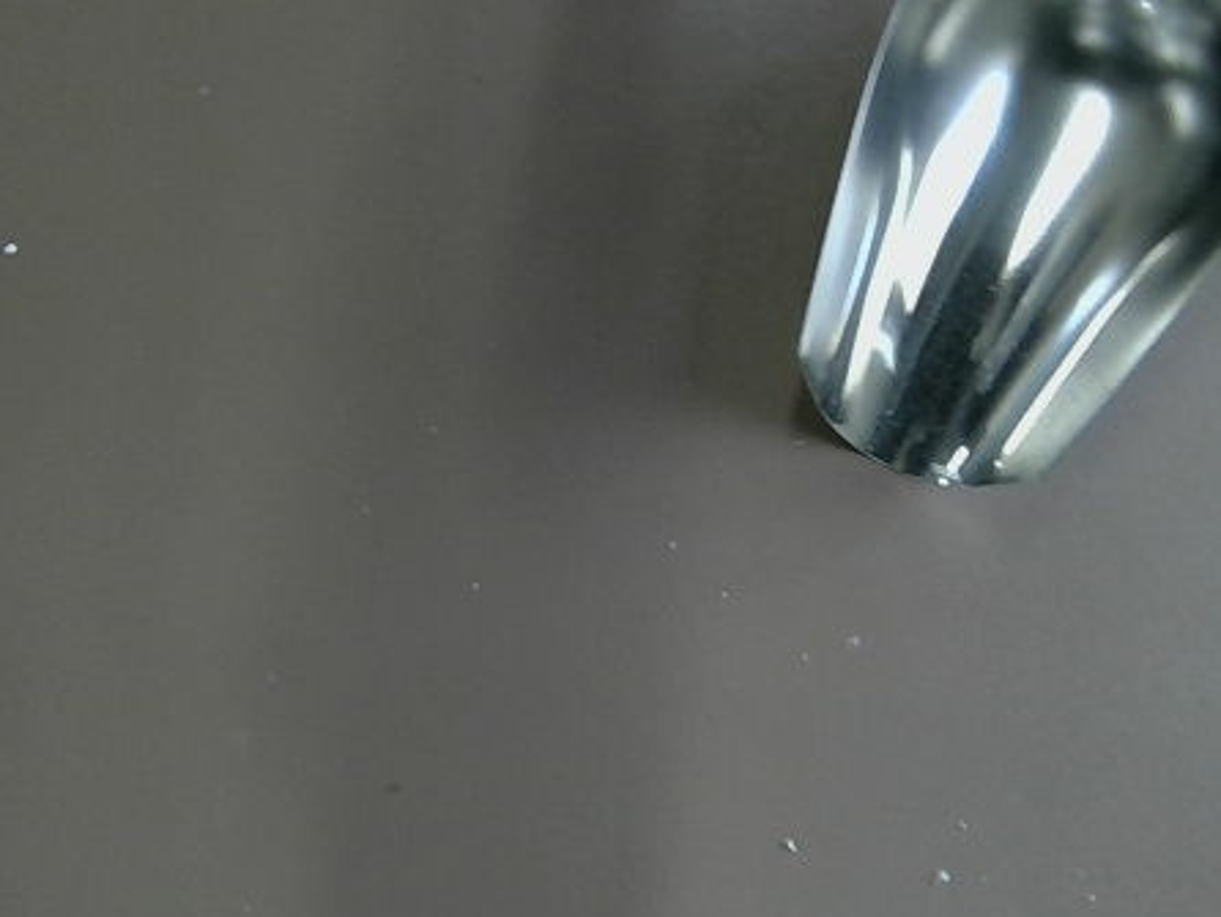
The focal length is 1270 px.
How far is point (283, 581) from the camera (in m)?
0.34
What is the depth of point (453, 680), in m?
0.34
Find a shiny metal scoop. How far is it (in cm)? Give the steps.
Position in the image: (1082, 102)
Opposite edges: (891, 16), (1218, 246)
Apparent span = sqrt((1218 - 891)**2 + (246 - 16)**2) = 400 px
Real span ~ 9.7 cm
Distance = focal length * real span / apparent span = 1270 * 9.7 / 400 = 30.8 cm
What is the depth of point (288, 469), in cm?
34.6
